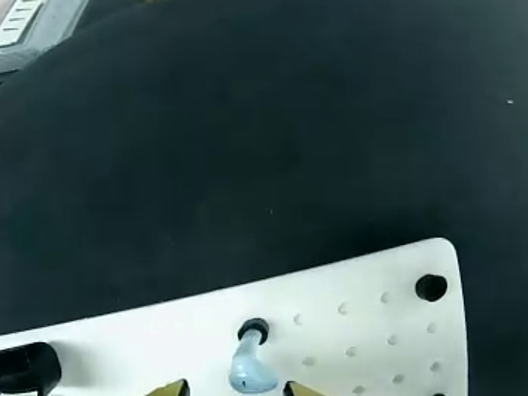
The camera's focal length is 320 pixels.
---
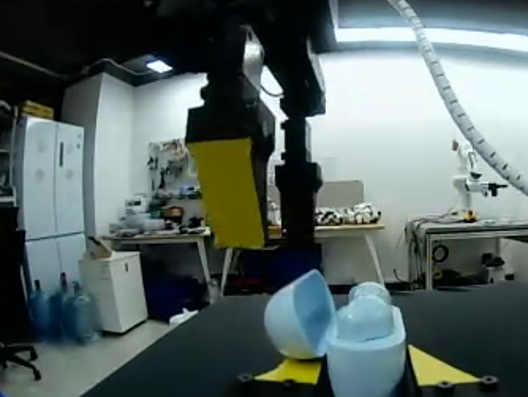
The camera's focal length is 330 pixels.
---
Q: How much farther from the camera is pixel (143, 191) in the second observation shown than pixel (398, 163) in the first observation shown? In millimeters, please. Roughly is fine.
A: 3575
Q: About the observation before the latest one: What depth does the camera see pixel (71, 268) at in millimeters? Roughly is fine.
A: 147
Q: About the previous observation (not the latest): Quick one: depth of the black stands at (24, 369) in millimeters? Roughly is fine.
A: 107
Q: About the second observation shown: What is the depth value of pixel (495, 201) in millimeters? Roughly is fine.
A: 2415
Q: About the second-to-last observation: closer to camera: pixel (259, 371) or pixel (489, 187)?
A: pixel (259, 371)
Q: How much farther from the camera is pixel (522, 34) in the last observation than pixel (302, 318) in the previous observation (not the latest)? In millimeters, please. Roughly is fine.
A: 2002
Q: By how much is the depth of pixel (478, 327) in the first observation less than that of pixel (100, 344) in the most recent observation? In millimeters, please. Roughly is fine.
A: 2112
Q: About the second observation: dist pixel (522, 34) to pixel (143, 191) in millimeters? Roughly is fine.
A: 4269
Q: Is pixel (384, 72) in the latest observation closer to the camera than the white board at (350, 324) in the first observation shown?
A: no
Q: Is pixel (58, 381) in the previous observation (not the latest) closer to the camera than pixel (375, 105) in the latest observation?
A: yes
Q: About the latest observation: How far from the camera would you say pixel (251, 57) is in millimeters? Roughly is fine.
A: 117
